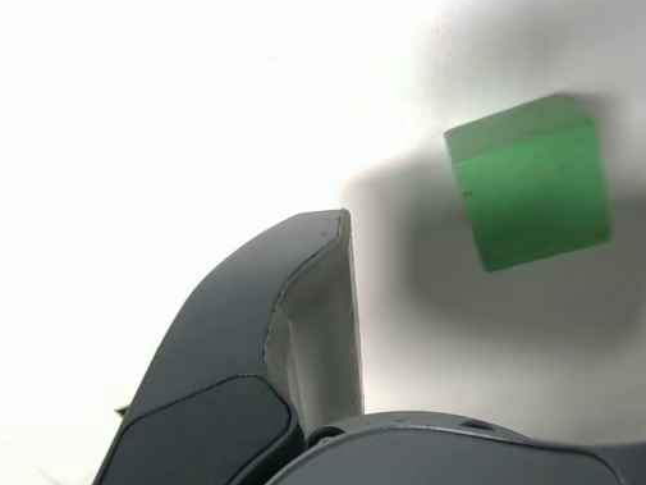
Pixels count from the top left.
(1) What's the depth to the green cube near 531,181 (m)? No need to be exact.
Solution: around 0.14 metres
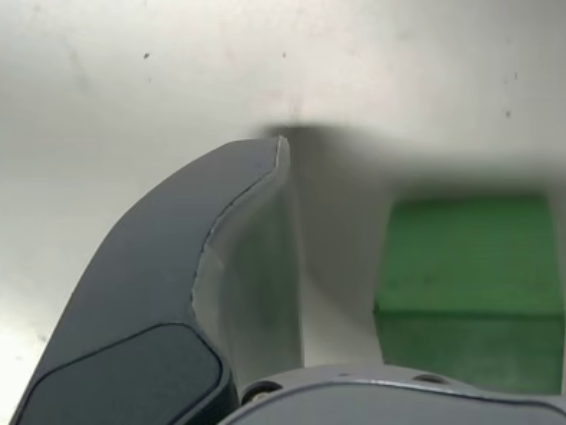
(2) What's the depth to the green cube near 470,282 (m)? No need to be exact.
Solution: around 0.13 metres
